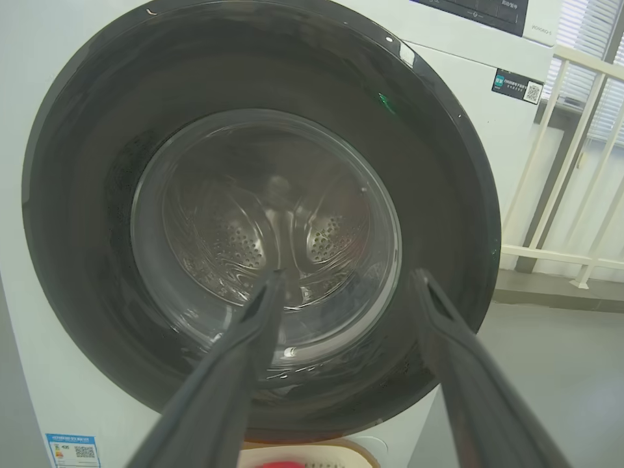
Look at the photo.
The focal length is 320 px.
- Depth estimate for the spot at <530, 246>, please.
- Roughly 134.0 cm.
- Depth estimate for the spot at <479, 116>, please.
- Roughly 35.0 cm.
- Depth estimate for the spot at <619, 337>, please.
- Roughly 123.9 cm.
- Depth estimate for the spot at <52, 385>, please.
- Roughly 43.4 cm.
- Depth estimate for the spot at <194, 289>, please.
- Roughly 41.7 cm.
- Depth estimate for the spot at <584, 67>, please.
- Roughly 110.0 cm.
